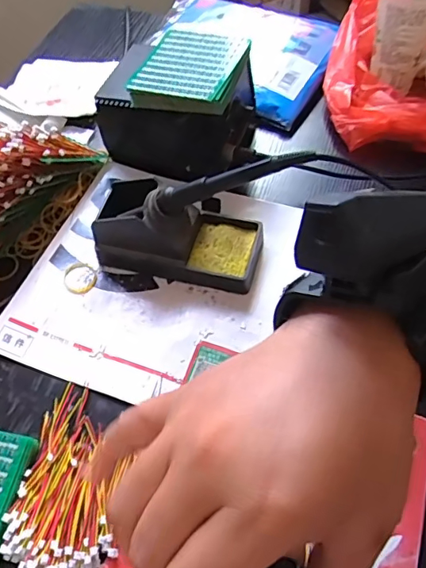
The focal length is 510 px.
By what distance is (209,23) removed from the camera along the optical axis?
0.661m

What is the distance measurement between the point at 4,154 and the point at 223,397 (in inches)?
14.11

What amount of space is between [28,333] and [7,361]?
0.097 ft

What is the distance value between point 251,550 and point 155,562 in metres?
0.038

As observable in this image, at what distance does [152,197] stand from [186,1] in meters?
0.443

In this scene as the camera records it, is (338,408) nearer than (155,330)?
Yes

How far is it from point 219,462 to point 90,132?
20.27 inches

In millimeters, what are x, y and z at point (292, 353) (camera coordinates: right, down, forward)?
(32, 28, 209)

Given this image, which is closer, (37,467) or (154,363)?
(37,467)

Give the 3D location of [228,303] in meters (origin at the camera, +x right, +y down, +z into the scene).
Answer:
(0.014, 0.018, 0.470)

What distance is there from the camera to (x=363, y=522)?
0.621ft

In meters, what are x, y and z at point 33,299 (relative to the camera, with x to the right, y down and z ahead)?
(-0.168, 0.014, 0.475)

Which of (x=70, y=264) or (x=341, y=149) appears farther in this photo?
(x=341, y=149)

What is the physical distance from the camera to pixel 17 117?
23.75 inches

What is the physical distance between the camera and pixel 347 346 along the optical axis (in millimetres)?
203

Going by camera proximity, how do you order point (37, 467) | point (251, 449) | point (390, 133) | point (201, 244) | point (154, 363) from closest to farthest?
point (251, 449) → point (37, 467) → point (154, 363) → point (201, 244) → point (390, 133)

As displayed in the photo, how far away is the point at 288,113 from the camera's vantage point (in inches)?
22.72

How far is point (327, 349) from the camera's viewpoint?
0.662ft

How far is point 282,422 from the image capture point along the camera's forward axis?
18.1 cm

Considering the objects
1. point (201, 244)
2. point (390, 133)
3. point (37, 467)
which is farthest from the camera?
point (390, 133)

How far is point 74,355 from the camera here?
0.450 metres

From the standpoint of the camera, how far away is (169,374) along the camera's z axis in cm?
43.3
